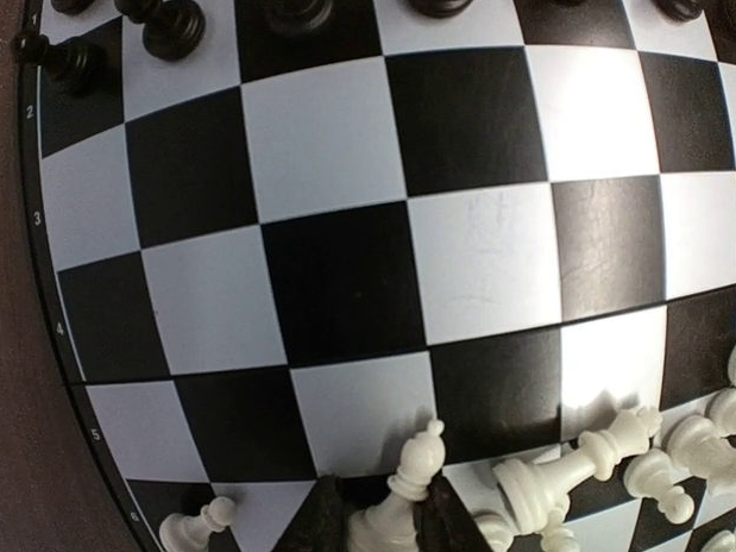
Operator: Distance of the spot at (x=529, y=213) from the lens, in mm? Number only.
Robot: 81
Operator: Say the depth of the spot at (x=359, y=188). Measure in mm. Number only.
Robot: 81
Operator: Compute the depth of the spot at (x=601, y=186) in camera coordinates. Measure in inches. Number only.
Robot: 3.1
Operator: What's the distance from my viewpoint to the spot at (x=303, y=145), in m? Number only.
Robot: 0.080
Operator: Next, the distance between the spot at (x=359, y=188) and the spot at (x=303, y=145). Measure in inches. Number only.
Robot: 0.6
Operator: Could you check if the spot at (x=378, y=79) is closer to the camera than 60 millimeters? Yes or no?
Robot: No
